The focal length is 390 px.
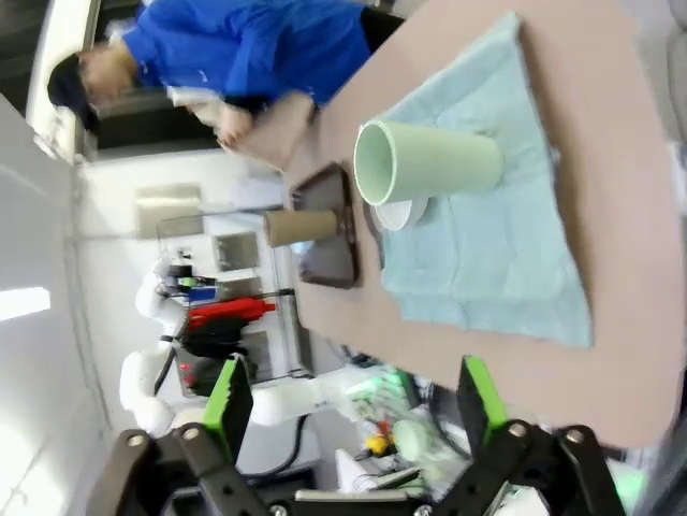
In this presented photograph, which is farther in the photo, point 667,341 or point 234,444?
point 667,341

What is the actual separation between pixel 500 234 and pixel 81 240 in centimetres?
468.3

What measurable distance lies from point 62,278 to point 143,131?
1894 mm

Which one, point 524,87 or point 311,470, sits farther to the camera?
point 311,470

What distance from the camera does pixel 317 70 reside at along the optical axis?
870 millimetres

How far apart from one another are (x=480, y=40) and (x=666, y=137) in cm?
26.4

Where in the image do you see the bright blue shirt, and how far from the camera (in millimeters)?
(259, 43), 735 millimeters

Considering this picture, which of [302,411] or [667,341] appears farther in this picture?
[302,411]

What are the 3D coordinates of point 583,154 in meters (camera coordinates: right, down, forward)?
(0.234, -0.112, 0.328)

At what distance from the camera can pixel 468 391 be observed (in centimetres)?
12.4

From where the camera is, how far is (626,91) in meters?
0.264

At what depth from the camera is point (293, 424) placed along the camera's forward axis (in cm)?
438.8

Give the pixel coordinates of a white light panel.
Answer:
(20, 303)

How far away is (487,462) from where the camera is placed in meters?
0.083

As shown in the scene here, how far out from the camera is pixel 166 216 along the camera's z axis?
13.584 ft

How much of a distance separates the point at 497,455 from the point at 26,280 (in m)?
3.859

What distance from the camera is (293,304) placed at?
184.32 inches

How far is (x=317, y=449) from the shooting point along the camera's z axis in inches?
176.96

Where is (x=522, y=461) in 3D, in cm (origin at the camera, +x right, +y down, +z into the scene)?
(4.5, 5.1, 8.6)
